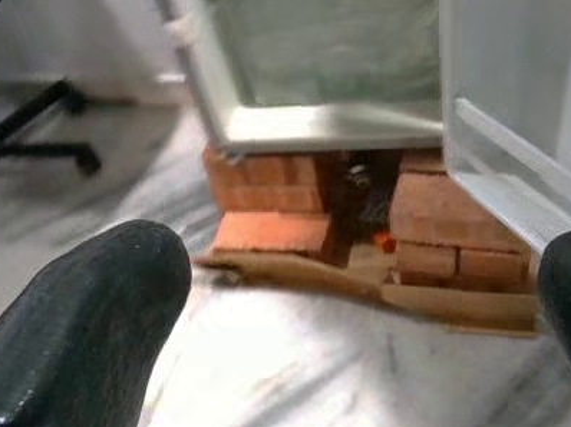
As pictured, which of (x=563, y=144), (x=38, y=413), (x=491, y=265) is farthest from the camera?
(x=491, y=265)

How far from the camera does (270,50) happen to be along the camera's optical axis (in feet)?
3.016

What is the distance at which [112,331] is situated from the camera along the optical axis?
3.02 inches

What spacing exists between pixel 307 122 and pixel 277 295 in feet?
1.004

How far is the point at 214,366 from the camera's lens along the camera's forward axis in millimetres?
959

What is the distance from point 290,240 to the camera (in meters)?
1.019

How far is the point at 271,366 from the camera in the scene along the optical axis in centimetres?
93.4

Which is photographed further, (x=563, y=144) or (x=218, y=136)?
(x=218, y=136)

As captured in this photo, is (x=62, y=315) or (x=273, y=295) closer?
(x=62, y=315)

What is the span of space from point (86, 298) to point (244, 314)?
959 millimetres

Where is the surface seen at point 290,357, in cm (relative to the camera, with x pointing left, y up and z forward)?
(-0.9, -23.1, 93.6)

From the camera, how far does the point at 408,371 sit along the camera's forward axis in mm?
879

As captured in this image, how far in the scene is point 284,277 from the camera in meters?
1.029

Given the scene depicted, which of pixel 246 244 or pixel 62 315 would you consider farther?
pixel 246 244

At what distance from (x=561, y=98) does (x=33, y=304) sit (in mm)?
571

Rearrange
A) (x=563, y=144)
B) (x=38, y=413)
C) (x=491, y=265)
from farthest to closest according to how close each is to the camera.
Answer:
(x=491, y=265)
(x=563, y=144)
(x=38, y=413)

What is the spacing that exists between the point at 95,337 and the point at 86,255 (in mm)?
14

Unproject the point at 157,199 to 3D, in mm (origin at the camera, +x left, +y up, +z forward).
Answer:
(272, 29, 1273)

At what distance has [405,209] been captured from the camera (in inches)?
33.39

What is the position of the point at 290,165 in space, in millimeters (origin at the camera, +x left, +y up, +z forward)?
(-9, 80, 982)

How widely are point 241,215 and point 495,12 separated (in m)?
0.631

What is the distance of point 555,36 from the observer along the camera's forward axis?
51.5cm
